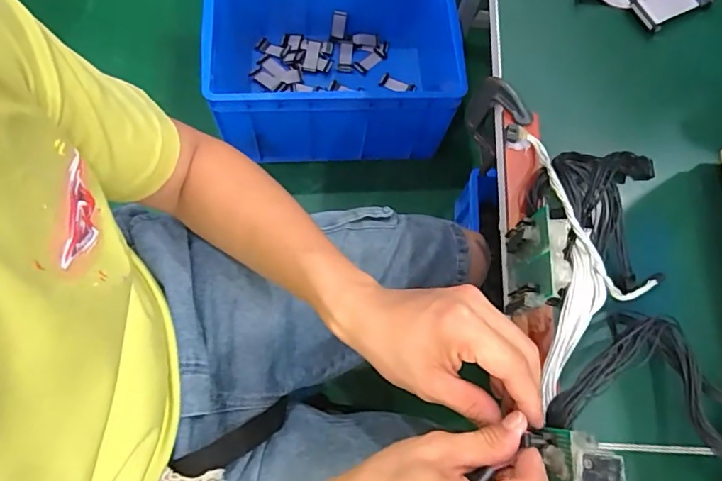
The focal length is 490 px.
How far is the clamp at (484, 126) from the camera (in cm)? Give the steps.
Edge pixels: (529, 112), (481, 170)
Physical size ≈ 7.4 cm
Apparent size = √((529 − 481)² + (170 − 112)²) = 75 px
Depth = focal length × physical size / apparent size = 490 × 7.4 / 75 = 48.3 cm
